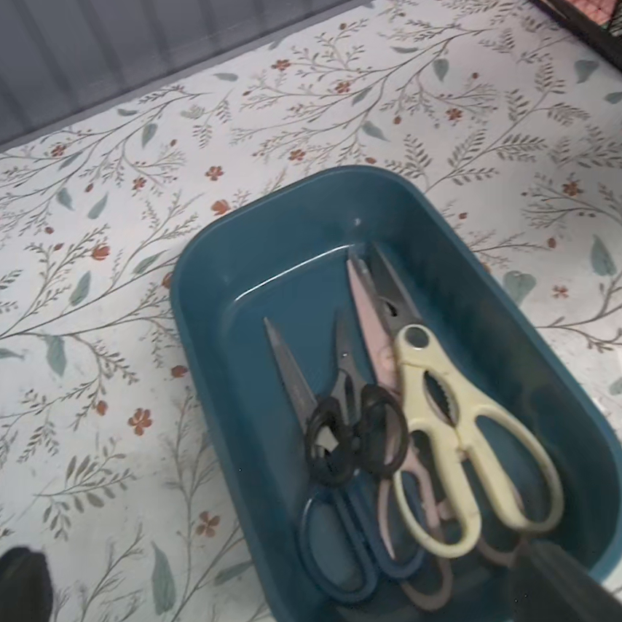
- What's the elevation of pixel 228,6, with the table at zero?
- 2.2 cm
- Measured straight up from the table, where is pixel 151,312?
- 0.0 cm
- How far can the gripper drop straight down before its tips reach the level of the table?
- 19.1 cm
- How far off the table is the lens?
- 29.7 cm
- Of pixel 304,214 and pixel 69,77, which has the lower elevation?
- pixel 69,77
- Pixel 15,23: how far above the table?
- 8.1 cm
